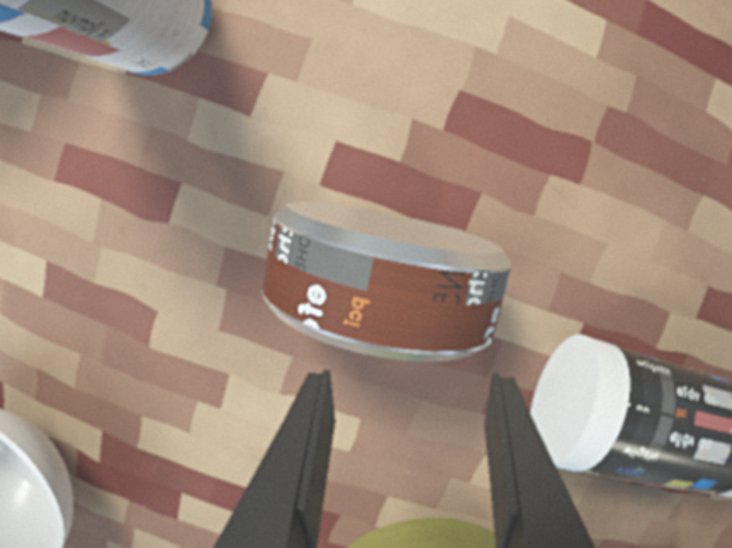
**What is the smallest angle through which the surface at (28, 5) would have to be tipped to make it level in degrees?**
90 deg

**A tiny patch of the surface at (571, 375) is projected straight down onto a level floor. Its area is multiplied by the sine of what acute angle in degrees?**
0 deg

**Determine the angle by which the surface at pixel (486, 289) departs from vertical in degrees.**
46 deg

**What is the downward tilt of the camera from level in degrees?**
78 deg

